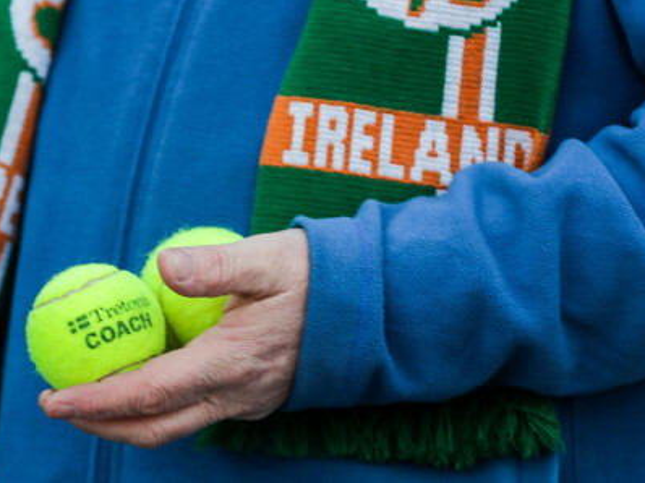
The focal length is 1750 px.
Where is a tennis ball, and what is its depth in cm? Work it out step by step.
Pixel: (93, 324)
Edges: (28, 346), (158, 305)
Span in pixels = sqrt((158 - 28)^2 + (346 - 305)^2) = 136 px
Physical span ≈ 6.5 cm
Depth = focal length * physical span / span in pixels = 1750 * 6.5 / 136 = 83.6 cm
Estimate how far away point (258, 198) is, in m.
0.847
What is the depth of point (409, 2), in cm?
84.5
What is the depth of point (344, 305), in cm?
77.7
